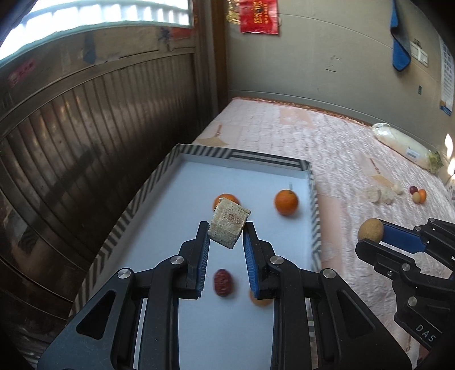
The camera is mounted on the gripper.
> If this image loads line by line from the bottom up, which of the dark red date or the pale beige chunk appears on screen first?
The dark red date
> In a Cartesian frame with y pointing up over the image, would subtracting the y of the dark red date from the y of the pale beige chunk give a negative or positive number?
Positive
